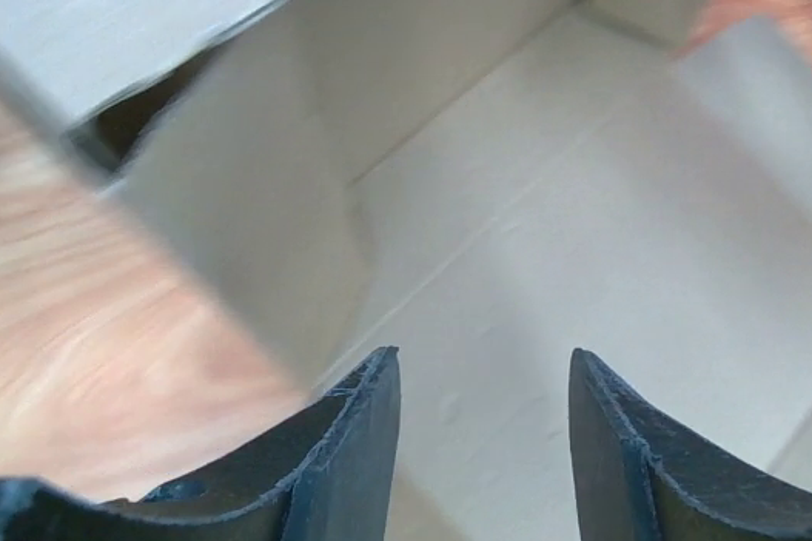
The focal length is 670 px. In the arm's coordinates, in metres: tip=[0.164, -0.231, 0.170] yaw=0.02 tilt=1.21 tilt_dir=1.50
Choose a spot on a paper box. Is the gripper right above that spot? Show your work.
Paper box: pixel (370, 93)
Where the gripper would land: (397, 428)
Error right in the picture ≈ -0.025 m
Error up in the picture ≈ 0.127 m
Picture right, in the arm's axes = (cos(yaw), sin(yaw)) = (cos(0.02), sin(0.02)) = (1.000, 0.020)
Picture up, in the arm's axes = (-sin(yaw), cos(yaw)) = (-0.020, 1.000)
Move = error right · picture right + error up · picture up = -0.025 · (1.000, 0.020) + 0.127 · (-0.020, 1.000) = (-0.028, 0.127) m
New position = tip + move = (0.164, -0.231) + (-0.028, 0.127) = (0.136, -0.104) m
Length of the move = √((-0.028)² + 0.127²) = 0.130 m
Lined up (within 0.02 m)? 0.130 ≥ 0.02, so no
